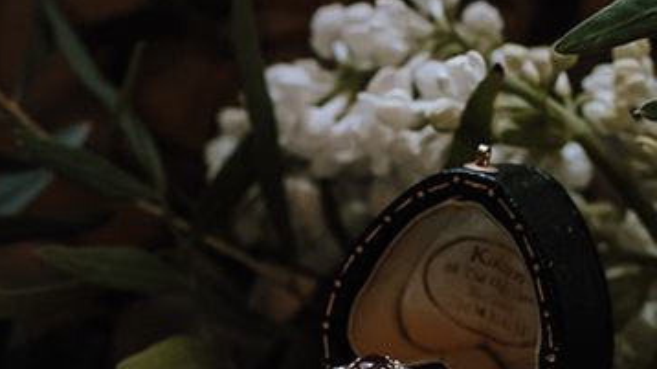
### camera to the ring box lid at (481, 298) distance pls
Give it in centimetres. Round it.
43 cm from the camera.

